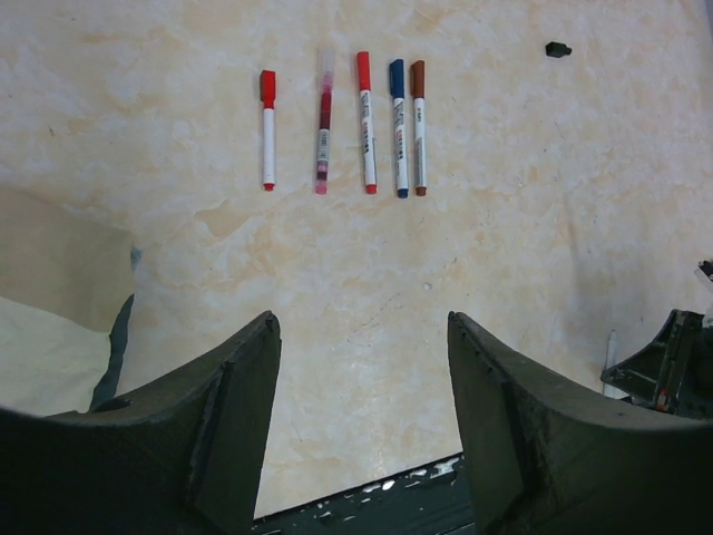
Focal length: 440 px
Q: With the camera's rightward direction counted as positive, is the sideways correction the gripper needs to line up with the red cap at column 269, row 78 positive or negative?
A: Negative.
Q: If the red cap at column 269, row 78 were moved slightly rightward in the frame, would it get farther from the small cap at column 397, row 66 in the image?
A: No.
